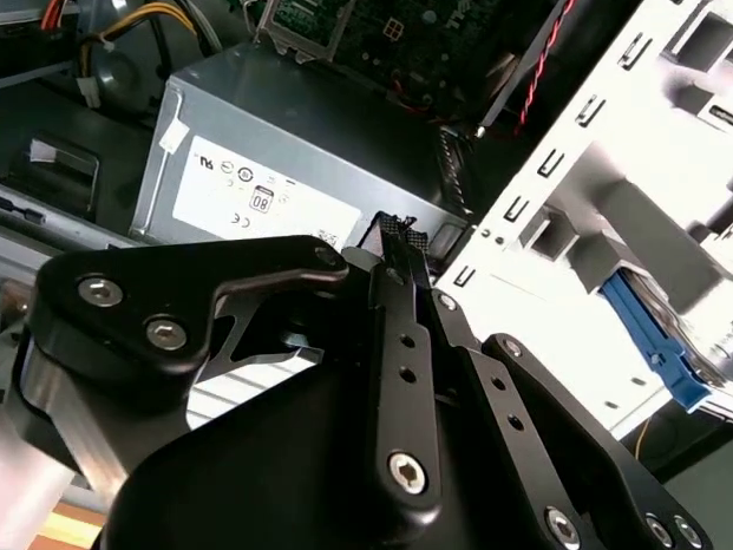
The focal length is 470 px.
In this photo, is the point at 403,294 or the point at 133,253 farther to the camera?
the point at 403,294

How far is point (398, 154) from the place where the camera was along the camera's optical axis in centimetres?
23.8

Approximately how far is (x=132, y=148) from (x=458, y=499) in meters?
0.317

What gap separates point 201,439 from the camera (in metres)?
0.064

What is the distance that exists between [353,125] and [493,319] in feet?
0.857

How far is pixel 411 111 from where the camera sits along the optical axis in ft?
1.031

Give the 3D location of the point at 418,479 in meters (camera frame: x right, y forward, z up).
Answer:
(0.007, 0.064, -0.028)

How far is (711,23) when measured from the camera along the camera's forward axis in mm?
267

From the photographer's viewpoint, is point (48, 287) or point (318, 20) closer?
point (48, 287)

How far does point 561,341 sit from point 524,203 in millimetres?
302

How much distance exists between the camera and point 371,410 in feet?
0.238

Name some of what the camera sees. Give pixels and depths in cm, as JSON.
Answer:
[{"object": "light-blue plastic strip", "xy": [653, 339], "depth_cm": 29.7}]

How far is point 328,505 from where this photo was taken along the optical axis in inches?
2.47

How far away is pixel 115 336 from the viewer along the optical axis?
66mm

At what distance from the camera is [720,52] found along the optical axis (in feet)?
0.878

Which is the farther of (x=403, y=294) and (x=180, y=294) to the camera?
(x=403, y=294)

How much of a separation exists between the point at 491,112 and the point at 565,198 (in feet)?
0.692

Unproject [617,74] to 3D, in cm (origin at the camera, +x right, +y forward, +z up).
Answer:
(8.6, 15.9, 6.9)
